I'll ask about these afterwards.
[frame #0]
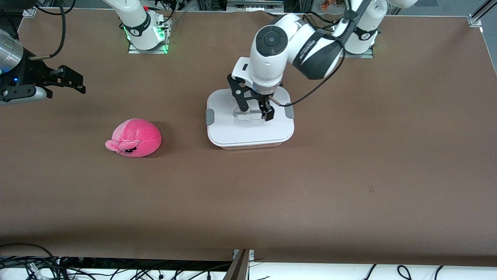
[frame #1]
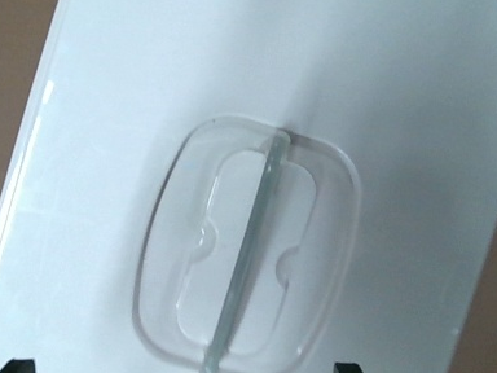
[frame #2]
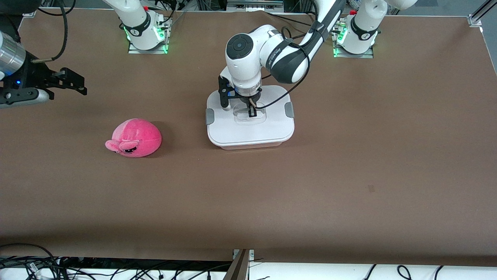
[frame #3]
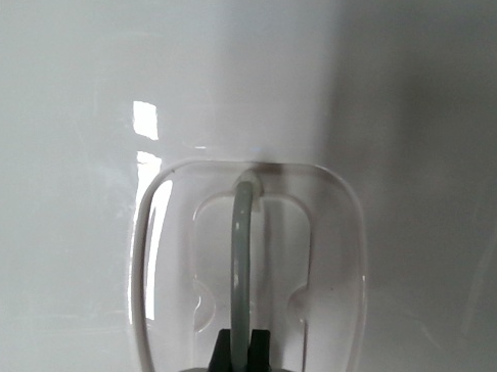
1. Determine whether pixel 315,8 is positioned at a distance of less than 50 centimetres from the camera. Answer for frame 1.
Yes.
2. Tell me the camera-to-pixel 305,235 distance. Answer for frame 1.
Pixel 305,235 sits about 25.0 centimetres away.
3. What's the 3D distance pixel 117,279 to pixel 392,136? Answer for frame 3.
The distance is about 13.8 centimetres.
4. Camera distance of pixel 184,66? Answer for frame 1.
The depth is 23.8 centimetres.
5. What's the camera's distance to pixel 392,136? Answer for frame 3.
I'd say 16.1 centimetres.
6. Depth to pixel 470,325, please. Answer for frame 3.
Pixel 470,325 sits about 17.2 centimetres away.
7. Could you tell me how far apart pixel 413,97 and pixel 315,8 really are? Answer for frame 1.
It's about 6.5 centimetres.
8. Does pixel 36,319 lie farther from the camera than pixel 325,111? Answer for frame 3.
Yes.
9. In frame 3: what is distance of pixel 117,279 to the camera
I'd estimate 18.5 centimetres.
